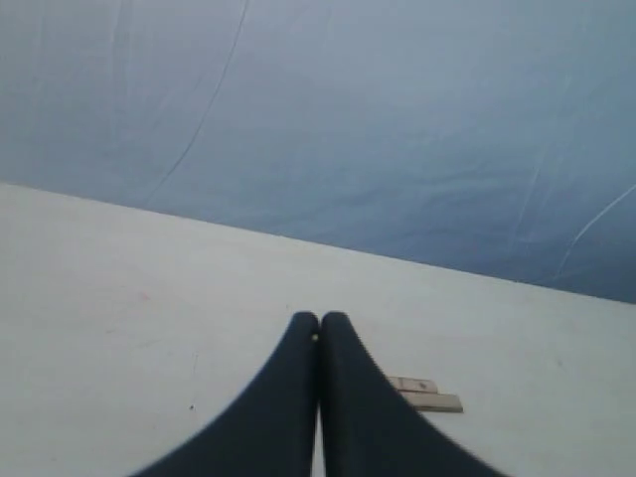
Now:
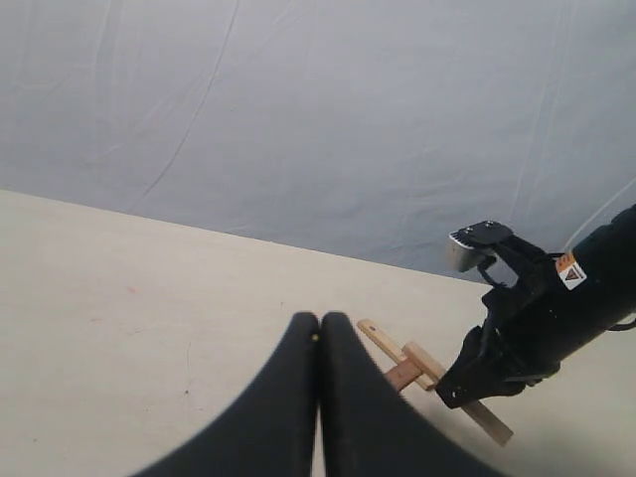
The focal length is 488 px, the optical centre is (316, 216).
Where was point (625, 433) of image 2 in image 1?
[613, 446]
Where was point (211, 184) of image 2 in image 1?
[225, 171]
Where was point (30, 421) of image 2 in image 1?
[49, 441]
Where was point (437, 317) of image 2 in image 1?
[441, 318]
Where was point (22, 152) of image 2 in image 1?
[42, 140]
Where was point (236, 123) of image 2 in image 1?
[250, 112]
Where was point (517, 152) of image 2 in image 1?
[537, 141]
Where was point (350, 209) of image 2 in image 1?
[363, 196]
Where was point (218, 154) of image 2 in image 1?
[232, 142]
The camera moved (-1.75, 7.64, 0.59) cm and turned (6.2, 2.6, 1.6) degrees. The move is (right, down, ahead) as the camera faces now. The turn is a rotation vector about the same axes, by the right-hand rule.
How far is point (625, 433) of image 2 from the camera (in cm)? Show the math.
Match in image 1: (613, 446)
Lens distortion: small
With the camera's turn undone = (613, 446) rotated by (-6.2, -2.6, -1.6) degrees = (607, 498)
Disparity in y = 498 − 433 = 65 px
Pixels from centre = 498 − 216 = 282 px
Depth = (focal length × move down − pixels from centre × move ahead) / disparity = (488 × 7.64 − 282 × 0.59) / 65 = (3728.32 − 166.38) / 65 = 3561.94 / 65 = 54.8 cm
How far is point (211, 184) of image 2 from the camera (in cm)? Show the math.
Match in image 1: (225, 171)
Lens distortion: small
With the camera's turn undone = (225, 171) rotated by (-6.2, -2.6, -1.6) degrees = (202, 227)
Disparity in y = 227 − 184 = 43 px
Pixels from centre = 227 − 216 = 11 px
Depth = (focal length × move down − pixels from centre × move ahead) / disparity = (488 × 7.64 − 11 × 0.59) / 43 = (3728.32 − 6.49) / 43 = 3721.83 / 43 = 86.6 cm
